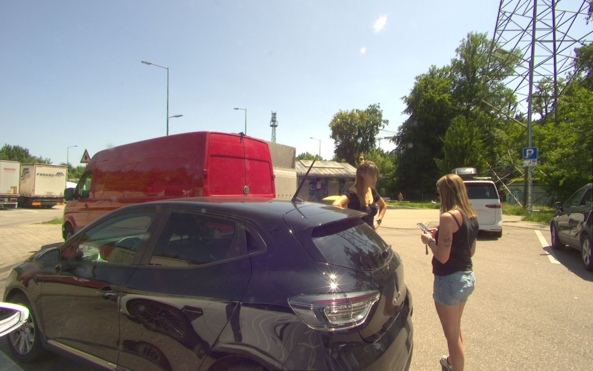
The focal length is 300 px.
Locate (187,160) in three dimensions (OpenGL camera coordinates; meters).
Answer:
(-1.86, 0.51, -5.15)

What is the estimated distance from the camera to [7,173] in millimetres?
24845

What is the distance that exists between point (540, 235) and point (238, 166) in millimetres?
11212

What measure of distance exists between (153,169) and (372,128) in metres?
61.6

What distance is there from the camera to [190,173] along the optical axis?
16.6 feet

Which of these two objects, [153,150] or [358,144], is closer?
[153,150]

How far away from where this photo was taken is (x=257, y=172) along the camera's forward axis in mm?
5792

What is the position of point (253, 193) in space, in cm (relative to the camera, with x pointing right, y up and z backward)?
(-82, -3, -567)

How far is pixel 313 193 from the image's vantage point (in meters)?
29.5

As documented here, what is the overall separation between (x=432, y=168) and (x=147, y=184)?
51.7 meters

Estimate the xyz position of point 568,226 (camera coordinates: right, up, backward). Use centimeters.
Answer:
(625, -78, -697)

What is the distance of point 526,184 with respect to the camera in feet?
101

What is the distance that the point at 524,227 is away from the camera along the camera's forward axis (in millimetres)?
13178

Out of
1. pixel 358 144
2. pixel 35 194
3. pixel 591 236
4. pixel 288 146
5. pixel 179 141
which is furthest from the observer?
pixel 358 144

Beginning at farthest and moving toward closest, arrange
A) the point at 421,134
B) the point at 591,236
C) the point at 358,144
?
the point at 358,144, the point at 421,134, the point at 591,236

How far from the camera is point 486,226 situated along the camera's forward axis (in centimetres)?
220

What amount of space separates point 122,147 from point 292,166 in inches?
184

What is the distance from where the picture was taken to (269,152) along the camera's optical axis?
617cm

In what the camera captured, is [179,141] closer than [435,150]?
Yes

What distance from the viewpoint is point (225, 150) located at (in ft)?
17.1

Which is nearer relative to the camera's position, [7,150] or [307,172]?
[307,172]

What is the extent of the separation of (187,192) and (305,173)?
74.2 feet

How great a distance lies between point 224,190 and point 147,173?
5.94 ft
